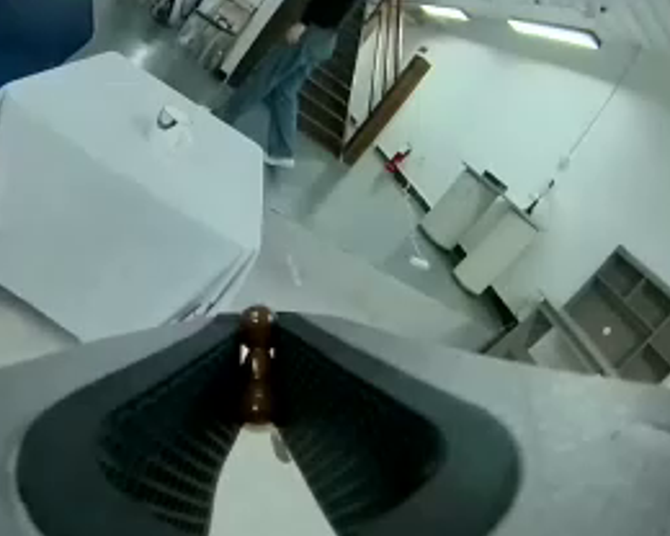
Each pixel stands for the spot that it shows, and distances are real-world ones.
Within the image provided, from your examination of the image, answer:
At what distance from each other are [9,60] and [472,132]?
4.31 meters

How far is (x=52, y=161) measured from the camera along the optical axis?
640mm

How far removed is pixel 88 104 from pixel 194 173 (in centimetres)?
30.9

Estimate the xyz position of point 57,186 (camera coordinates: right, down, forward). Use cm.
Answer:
(-57.1, -13.5, 67.6)

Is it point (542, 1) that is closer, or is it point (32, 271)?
point (32, 271)

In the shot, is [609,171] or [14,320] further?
[609,171]

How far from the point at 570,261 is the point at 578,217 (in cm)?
37.2

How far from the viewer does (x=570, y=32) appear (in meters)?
2.86

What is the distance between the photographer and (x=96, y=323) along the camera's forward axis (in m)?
0.93

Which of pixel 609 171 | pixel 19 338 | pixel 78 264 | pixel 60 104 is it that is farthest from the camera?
pixel 609 171

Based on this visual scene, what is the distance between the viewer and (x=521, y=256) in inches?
136.07

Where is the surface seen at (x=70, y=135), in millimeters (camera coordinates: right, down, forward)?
(-519, -232, 624)

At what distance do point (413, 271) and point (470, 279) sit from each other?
2.267 ft

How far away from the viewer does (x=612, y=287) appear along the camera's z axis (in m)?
2.81

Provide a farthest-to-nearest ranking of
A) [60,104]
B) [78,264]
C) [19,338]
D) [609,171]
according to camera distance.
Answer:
[609,171]
[19,338]
[78,264]
[60,104]

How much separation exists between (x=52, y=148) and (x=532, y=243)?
3.60 meters

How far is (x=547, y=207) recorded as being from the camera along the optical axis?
336.0 cm

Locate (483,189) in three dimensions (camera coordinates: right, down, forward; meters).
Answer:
(1.419, -0.682, 3.638)

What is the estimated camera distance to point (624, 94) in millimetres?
2940

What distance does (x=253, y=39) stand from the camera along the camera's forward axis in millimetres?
2927

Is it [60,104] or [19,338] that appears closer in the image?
[60,104]

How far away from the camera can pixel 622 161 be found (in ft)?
9.58

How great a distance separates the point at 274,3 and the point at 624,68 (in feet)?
10.88
